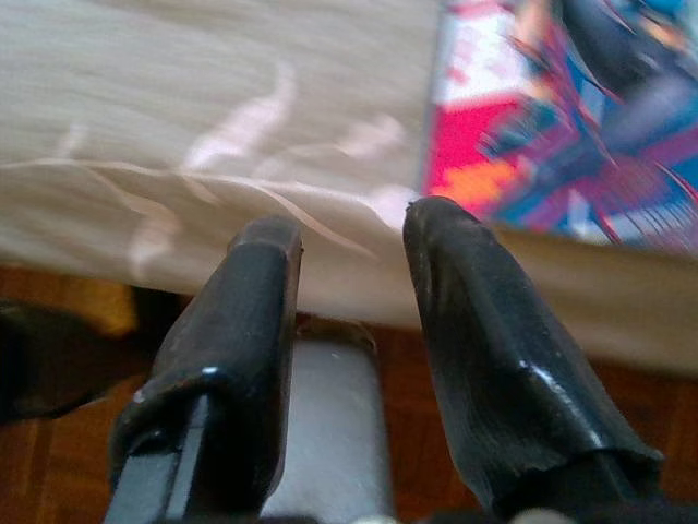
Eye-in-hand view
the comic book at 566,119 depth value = 19 cm
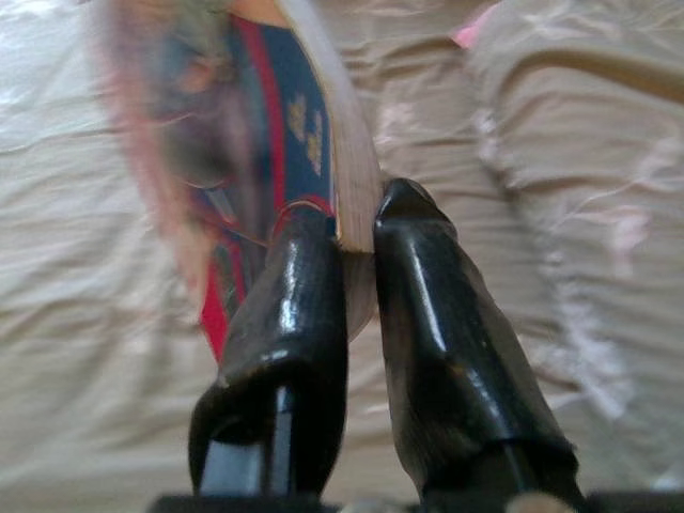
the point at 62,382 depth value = 35 cm
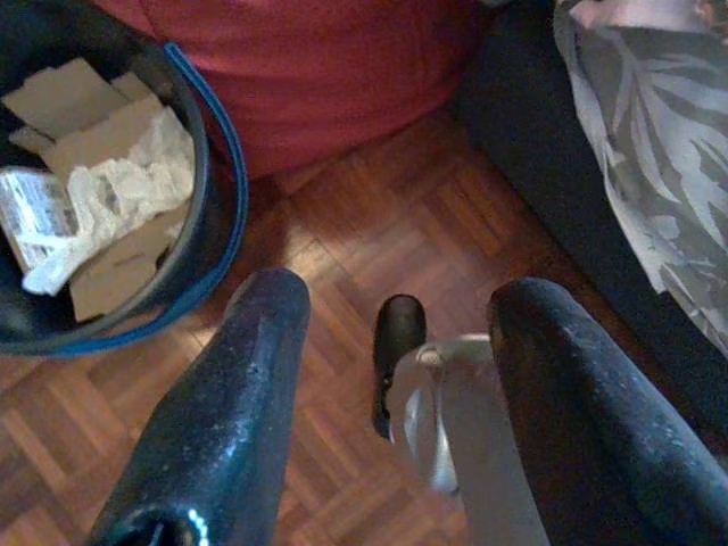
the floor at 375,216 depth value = 66 cm
